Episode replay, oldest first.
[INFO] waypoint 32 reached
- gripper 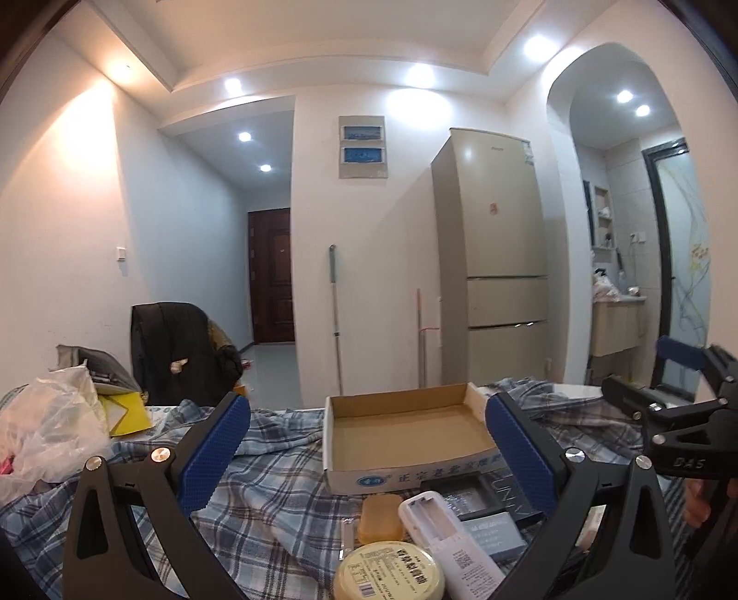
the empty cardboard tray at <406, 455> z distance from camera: 0.33 m.
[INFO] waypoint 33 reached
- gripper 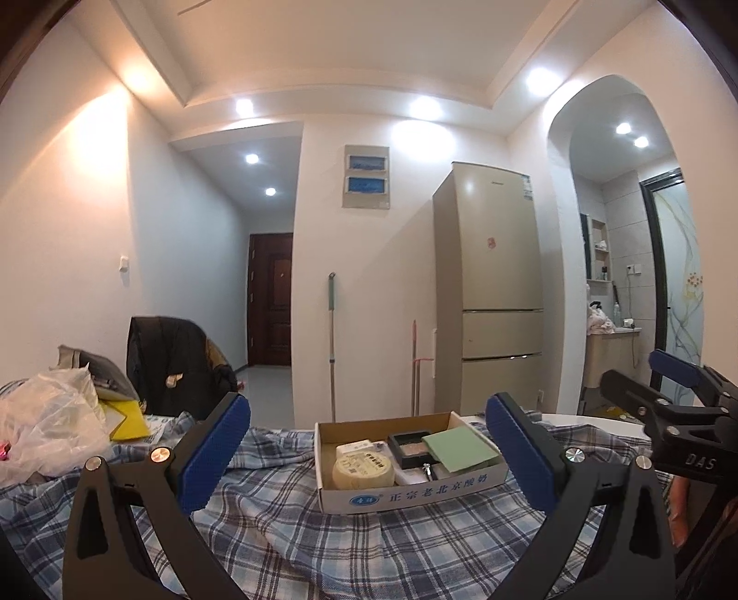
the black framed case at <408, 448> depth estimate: 0.38 m.
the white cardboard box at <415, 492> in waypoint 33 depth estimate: 0.27 m.
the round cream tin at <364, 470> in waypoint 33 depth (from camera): 0.28 m.
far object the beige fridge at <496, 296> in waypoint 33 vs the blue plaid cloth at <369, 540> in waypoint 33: The beige fridge.
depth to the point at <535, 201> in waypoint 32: 1.29 m.
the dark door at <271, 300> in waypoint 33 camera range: 4.31 m.
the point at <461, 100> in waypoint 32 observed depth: 1.69 m.
